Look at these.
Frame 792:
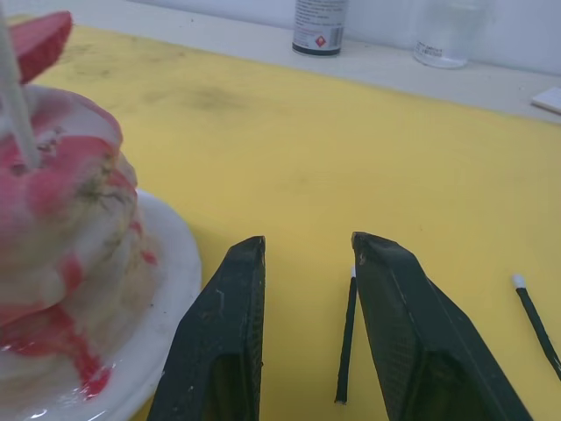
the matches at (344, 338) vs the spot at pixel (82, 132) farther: the matches at (344, 338)
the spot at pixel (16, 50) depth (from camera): 2.9 inches
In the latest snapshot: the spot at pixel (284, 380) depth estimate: 4.2 inches
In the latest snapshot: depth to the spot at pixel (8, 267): 2.7 inches
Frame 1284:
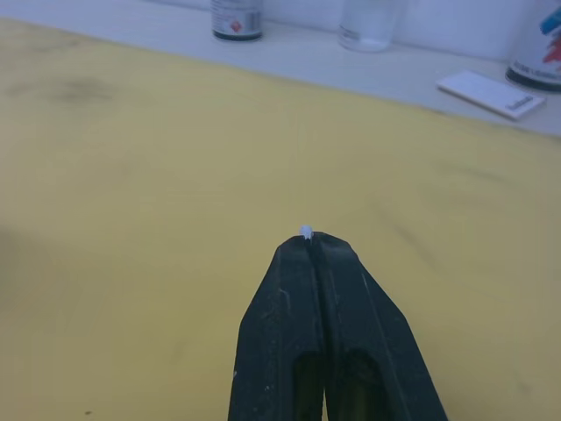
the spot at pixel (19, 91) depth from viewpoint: 9.9 inches
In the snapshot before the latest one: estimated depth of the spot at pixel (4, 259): 2.6 inches
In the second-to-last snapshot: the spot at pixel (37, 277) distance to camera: 2.9 inches
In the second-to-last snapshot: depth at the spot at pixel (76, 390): 3.4 inches
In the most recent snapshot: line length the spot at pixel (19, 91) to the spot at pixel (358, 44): 13.3 inches
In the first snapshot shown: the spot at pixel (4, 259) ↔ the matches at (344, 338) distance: 3.9 inches
